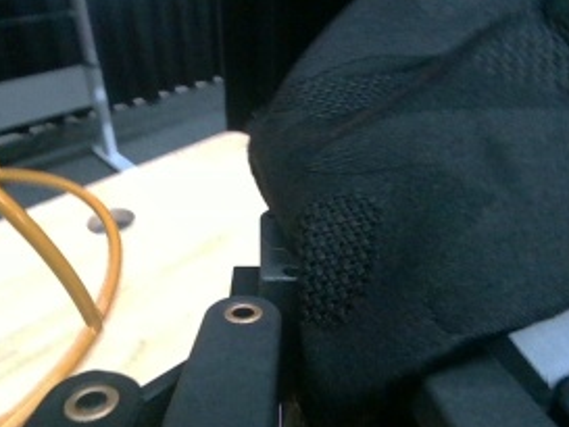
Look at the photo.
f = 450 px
point column 459, row 34-point column 38, row 292 closer to camera - point column 459, row 34
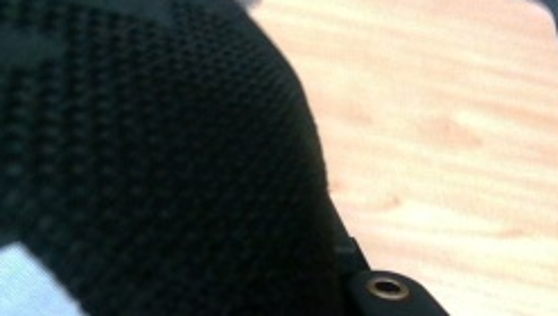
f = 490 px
point column 536, row 14-point column 400, row 102 closer to camera - point column 400, row 102
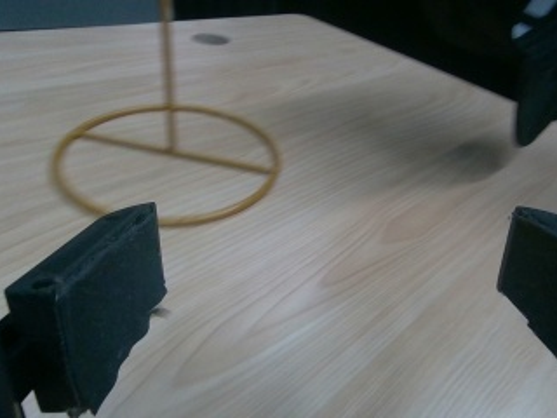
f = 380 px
point column 423, row 94-point column 161, row 84 closer to camera - point column 161, row 84
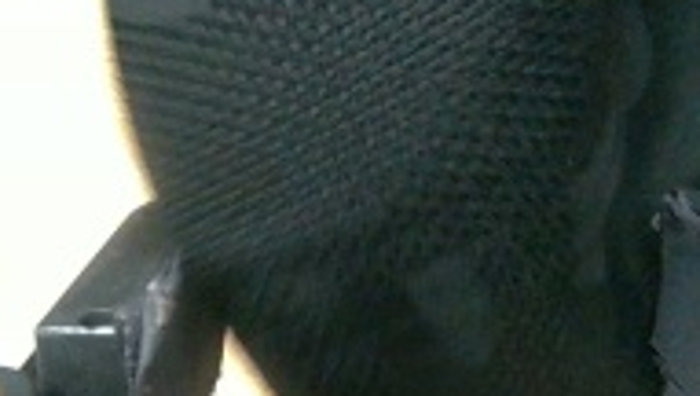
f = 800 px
point column 34, row 269-point column 360, row 5 closer to camera - point column 360, row 5
